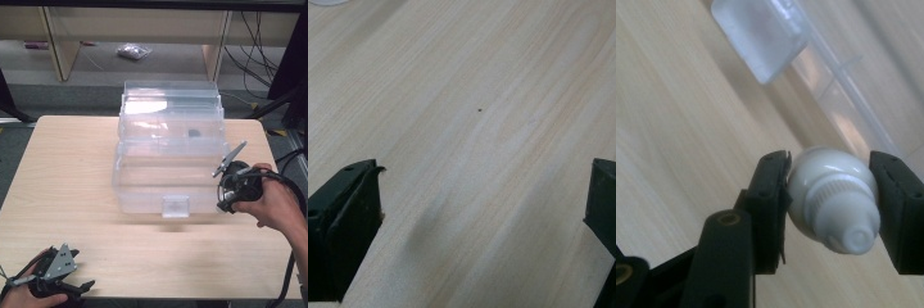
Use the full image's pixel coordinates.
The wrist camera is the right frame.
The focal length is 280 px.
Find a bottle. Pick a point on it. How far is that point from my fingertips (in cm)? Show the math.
Where the fingertips would meet: pixel (823, 170), depth ~ 11.2 cm
Bottle: pixel (832, 200), depth ~ 7.7 cm
Forward = object depth - fingertip depth = 7.7 - 11.2 = -3.5 cm
Right of the fingertips ~ 0.0 cm
Down from the fingertips ~ 0.6 cm
Straight-line distance = sqrt(forward**2 + right**2 + down**2) = sqrt((-3.5)**2 + 0.0**2 + 0.6**2) = 3.6 cm
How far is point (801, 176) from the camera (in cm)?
9.0
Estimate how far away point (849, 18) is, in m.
0.266
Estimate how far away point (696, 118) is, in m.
0.248
